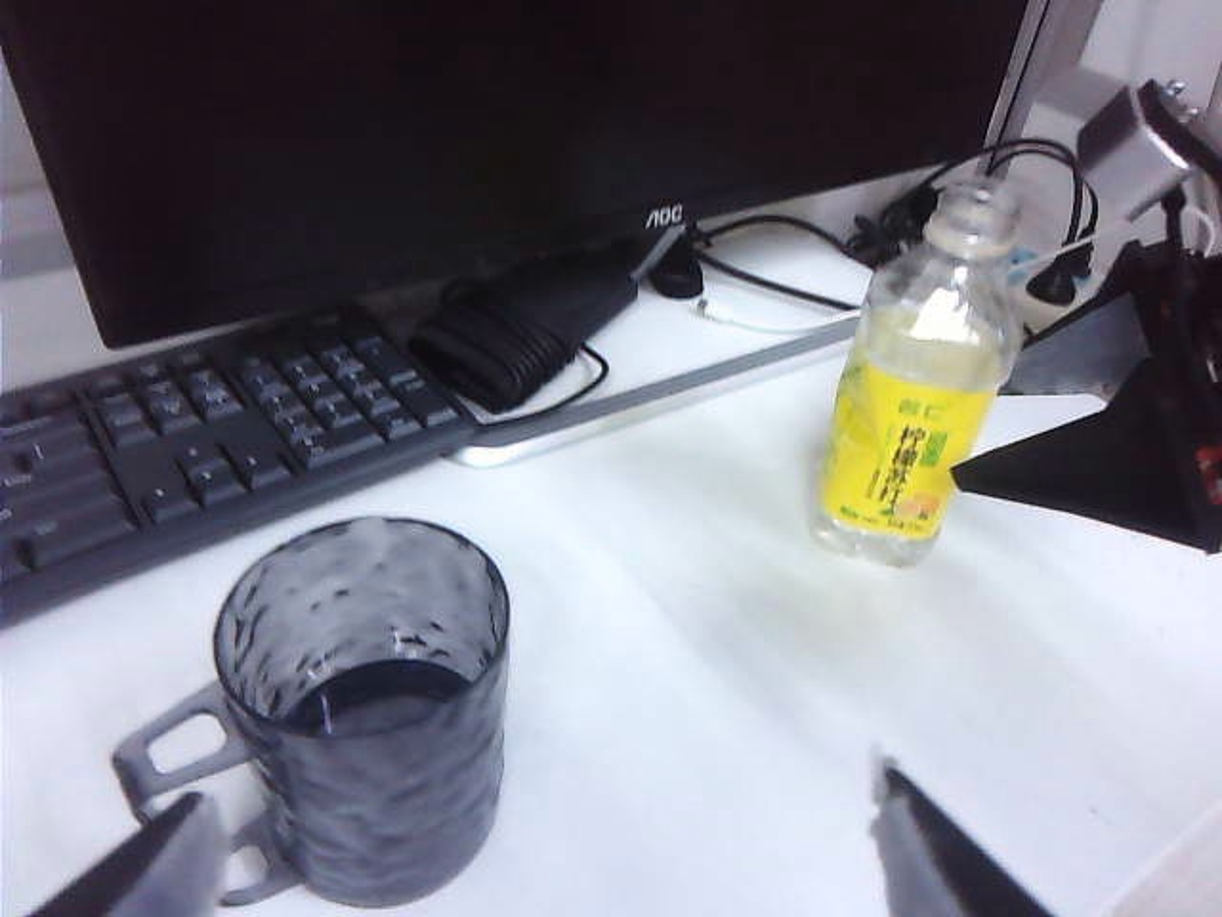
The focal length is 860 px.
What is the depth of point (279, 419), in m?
0.41
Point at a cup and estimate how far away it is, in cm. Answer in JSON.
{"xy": [363, 639], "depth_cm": 28.8}
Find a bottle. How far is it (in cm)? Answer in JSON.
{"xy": [940, 333], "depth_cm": 31.5}
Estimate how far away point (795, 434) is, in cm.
47.5
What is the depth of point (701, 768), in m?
0.32
